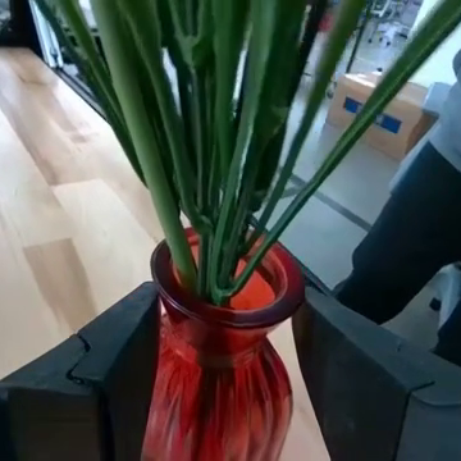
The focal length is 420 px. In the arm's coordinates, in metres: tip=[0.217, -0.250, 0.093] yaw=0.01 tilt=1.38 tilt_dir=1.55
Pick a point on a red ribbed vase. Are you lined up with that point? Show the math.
Red ribbed vase: pixel (222, 346)
Going straight down, the gripper lands at: (233, 305)
Gap right in the picture ≈ -0.004 m
Gap up in the picture ≈ -0.017 m
Picture right, in the arm's axes = (cos(yaw), sin(yaw)) = (cos(0.01), sin(0.01)) = (1.000, 0.010)
Picture up, in the arm's axes = (-sin(yaw), cos(yaw)) = (-0.010, 1.000)
Move = gap right · picture right + gap up · picture up = -0.004 · (1.000, 0.010) + (-0.017) · (-0.010, 1.000) = (-0.004, -0.017) m
New position = tip + move = (0.217, -0.250) + (-0.004, -0.017) = (0.213, -0.267) m
Distance to move = √((-0.004)² + (-0.017)²) = 0.017 m
Lined up (within 0.02 m)? 0.017 < 0.02, so yes
